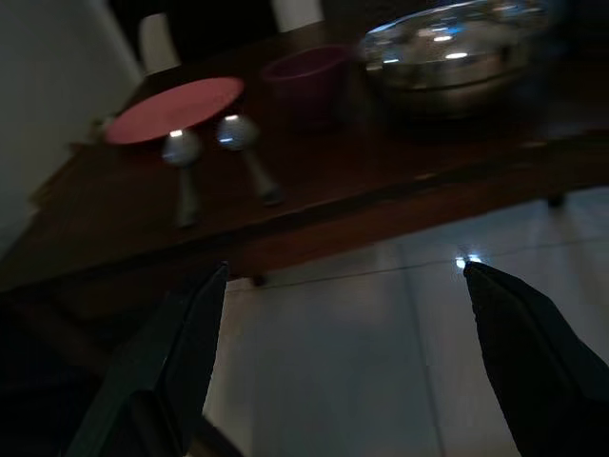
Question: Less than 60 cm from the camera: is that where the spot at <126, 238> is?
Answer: yes

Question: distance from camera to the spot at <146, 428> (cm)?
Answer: 6.6 cm

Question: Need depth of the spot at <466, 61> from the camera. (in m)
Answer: 0.277 m

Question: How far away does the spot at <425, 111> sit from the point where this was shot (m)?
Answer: 0.333 m

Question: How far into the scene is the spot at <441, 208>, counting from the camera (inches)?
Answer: 11.9 in

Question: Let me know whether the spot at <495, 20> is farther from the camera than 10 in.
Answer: yes

